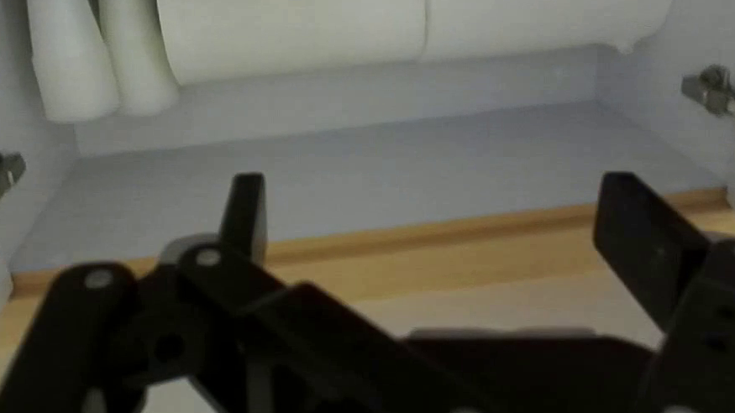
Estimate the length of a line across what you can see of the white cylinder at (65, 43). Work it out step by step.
Real size: about 7.2 cm
Edge pixels: (33, 52), (100, 35)
Apparent size = sqrt((100 - 33)^2 + (52 - 35)^2) = 69 px
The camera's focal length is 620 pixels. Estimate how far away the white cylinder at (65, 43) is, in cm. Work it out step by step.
Distance from the camera = focal length * real size / apparent size = 620 * 7.2 / 69 = 64.7 cm
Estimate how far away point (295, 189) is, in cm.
74.3
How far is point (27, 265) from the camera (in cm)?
65.9
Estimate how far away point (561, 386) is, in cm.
8.7
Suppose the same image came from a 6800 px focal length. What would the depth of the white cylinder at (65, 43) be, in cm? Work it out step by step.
Distance from the camera = focal length * real size / apparent size = 6800 * 7.2 / 69 = 709.6 cm
